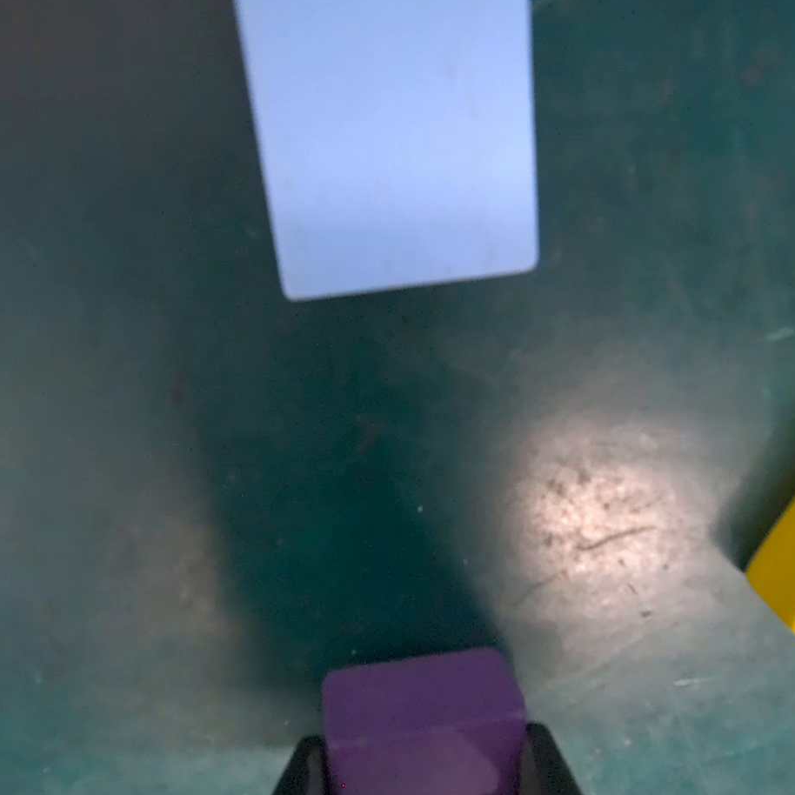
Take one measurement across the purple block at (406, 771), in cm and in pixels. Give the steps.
Actual size ≈ 2.7 cm
Edge pixels: (329, 775), (518, 766)
Size in the image = √((518 − 329)² + (775 − 766)²) = 189 px
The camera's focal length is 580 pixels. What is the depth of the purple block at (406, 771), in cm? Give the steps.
Distance = focal length × actual size / size in the image = 580 × 2.7 / 189 = 8.3 cm
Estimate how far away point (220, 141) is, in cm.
7.3
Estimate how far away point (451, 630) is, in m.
0.096
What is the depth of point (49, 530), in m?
0.088
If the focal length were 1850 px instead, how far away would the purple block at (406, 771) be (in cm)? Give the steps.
Distance = focal length × actual size / size in the image = 1850 × 2.7 / 189 = 26.4 cm
